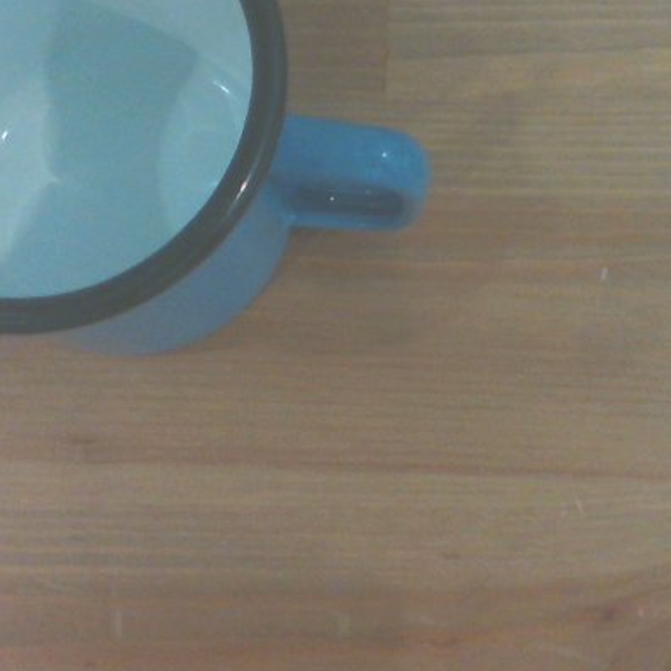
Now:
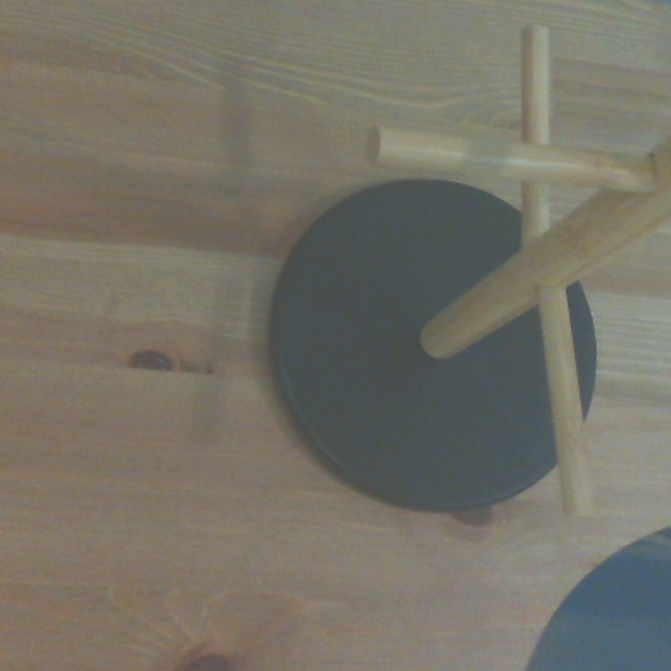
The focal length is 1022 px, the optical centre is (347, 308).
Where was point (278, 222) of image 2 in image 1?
out of view
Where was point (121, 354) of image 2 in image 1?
out of view
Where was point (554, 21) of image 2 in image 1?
out of view
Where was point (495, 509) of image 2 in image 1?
out of view
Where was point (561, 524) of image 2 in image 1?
out of view
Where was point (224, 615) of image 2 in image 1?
out of view
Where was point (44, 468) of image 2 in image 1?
out of view
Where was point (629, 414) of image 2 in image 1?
out of view
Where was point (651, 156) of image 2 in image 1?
out of view
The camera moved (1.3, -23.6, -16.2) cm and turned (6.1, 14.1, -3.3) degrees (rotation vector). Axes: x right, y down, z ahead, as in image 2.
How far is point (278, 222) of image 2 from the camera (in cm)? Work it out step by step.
Match in image 1: out of view, so can't triangulate
Estimated depth: about 48.5 cm
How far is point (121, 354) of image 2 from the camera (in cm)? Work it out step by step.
Match in image 1: out of view, so can't triangulate
Estimated depth: about 45.5 cm
